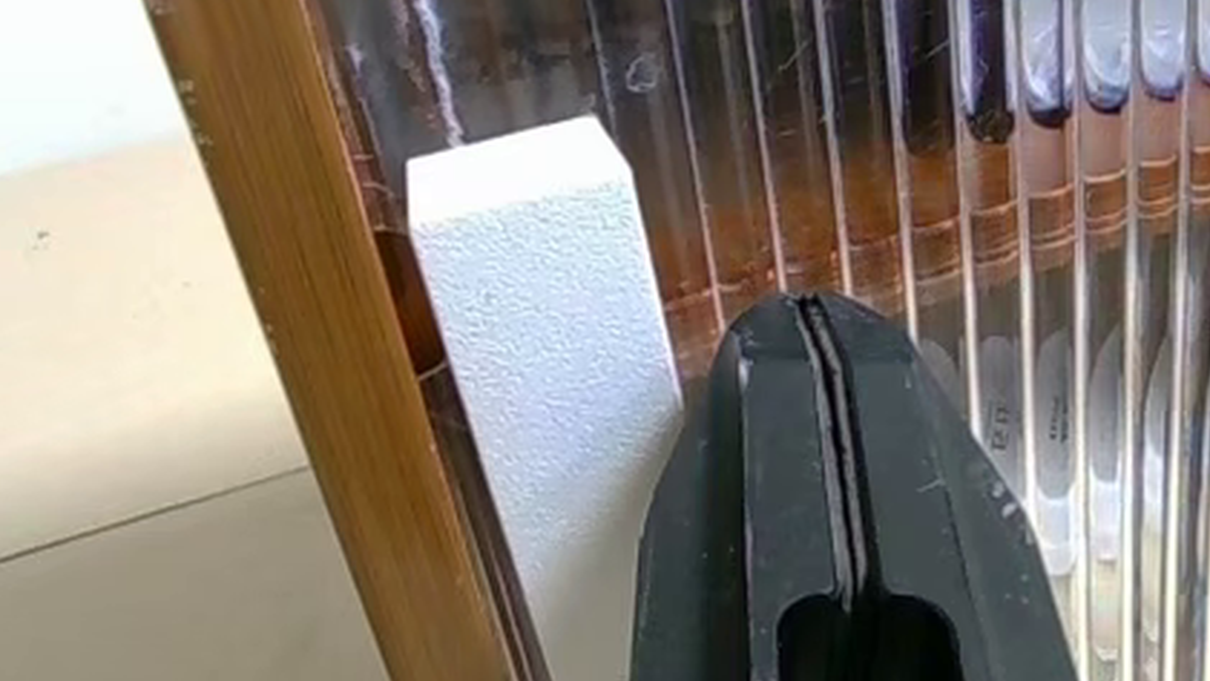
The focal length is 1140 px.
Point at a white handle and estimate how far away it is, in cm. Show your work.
Position in the image: (544, 360)
Edges: (478, 442), (679, 391)
Size in pixels = √((679 - 478)² + (442 - 391)²) = 207 px
True size ≈ 1.7 cm
Distance from the camera = focal length × true size / size in pixels = 1140 × 1.7 / 207 = 9.4 cm
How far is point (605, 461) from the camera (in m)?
0.098
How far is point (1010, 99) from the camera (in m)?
0.125
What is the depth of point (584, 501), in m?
0.098
